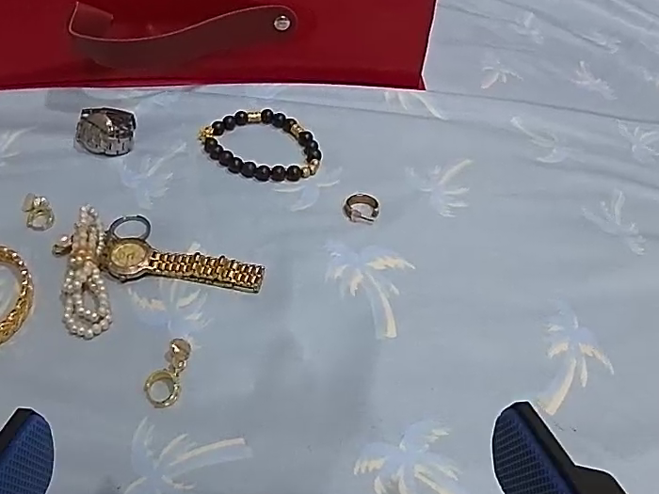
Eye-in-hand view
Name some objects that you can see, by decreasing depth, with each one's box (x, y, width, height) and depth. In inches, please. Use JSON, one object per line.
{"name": "silver wristwatch", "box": [76, 107, 60, 50], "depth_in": 12.8}
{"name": "gold ring", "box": [343, 194, 37, 29], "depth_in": 11.8}
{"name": "gold ring", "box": [23, 194, 33, 37], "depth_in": 11.7}
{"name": "gold wristwatch", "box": [101, 215, 164, 78], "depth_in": 10.6}
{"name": "pearl bracelet", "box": [53, 206, 59, 134], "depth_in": 9.8}
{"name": "gold earring", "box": [143, 339, 48, 69], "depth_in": 9.4}

